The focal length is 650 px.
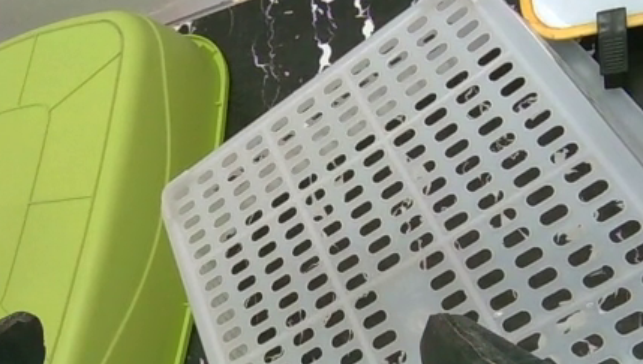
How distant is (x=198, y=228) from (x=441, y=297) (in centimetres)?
13.0

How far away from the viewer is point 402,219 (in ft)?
0.903

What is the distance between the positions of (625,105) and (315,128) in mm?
166

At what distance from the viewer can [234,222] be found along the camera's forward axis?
314mm

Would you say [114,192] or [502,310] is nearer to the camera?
[502,310]

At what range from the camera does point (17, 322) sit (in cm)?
12.6

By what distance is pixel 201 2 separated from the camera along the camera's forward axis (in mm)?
551

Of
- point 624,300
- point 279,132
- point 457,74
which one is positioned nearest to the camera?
point 624,300

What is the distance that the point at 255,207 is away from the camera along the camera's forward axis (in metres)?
0.312

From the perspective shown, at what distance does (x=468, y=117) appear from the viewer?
0.281 m

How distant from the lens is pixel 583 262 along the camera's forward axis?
23.6 centimetres

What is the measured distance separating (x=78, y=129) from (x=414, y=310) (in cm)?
28.3

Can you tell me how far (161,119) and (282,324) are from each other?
0.209 m

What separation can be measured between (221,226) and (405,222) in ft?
0.309

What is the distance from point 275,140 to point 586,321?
16.4 cm

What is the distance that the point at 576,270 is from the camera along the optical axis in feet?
0.773

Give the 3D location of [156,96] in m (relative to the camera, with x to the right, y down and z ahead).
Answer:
(-0.112, -0.057, 0.438)

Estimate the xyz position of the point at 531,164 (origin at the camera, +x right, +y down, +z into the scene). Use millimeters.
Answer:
(80, -6, 260)

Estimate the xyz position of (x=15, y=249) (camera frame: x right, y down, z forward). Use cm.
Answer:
(-20.6, 4.5, 41.8)

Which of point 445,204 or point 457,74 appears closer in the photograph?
point 445,204

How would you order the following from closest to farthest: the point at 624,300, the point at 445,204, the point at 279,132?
the point at 624,300
the point at 445,204
the point at 279,132

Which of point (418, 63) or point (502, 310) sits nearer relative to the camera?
point (502, 310)

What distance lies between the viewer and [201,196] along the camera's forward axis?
1.081 feet
